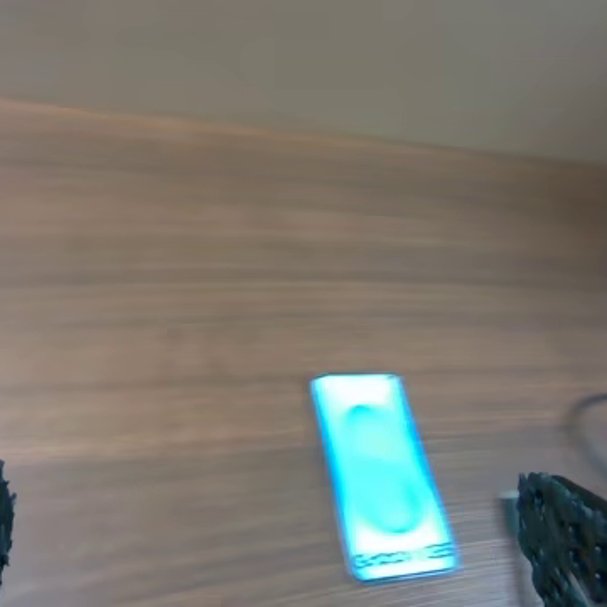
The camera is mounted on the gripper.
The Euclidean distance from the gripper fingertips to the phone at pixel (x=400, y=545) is 11.4 in.
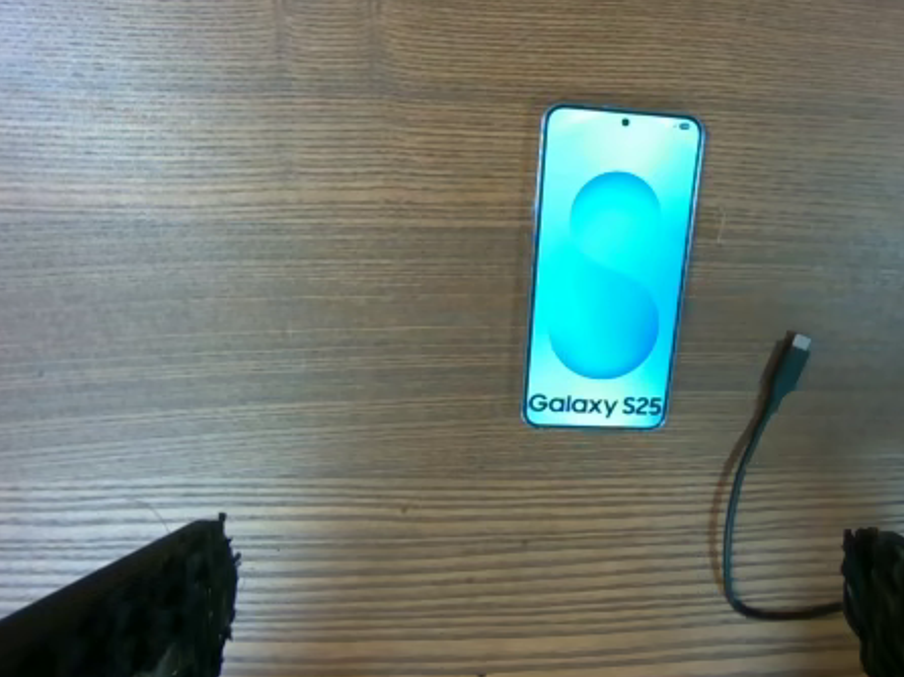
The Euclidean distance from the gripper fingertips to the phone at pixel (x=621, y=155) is 8.6 in.
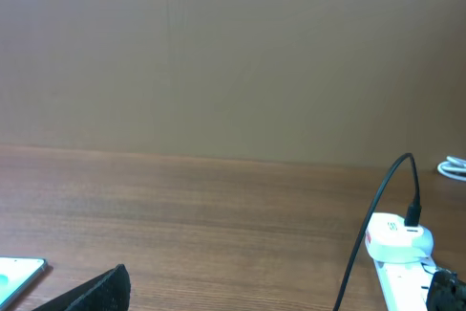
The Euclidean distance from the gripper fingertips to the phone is 14.7 in.
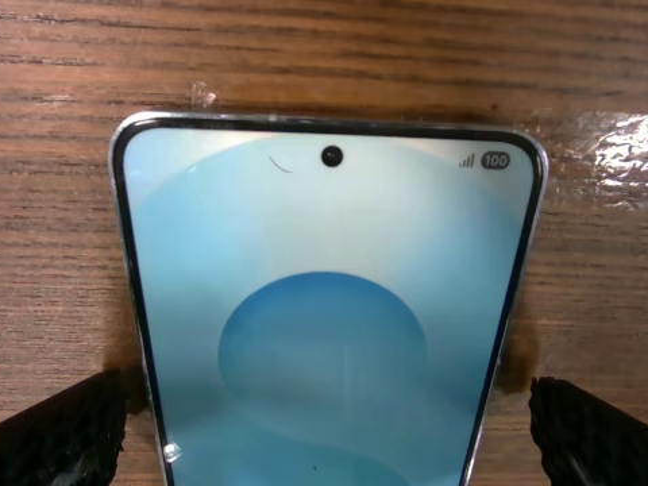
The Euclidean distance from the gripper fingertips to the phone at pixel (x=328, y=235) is 1.6 in.
